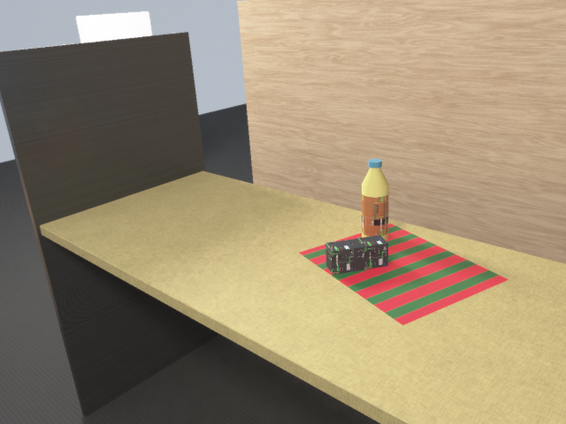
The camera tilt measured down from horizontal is 22°.
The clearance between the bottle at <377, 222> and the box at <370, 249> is 7.4 cm.
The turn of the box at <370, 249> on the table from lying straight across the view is 12°.
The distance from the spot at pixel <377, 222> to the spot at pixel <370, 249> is 13.0 cm.
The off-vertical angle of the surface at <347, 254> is 0°.
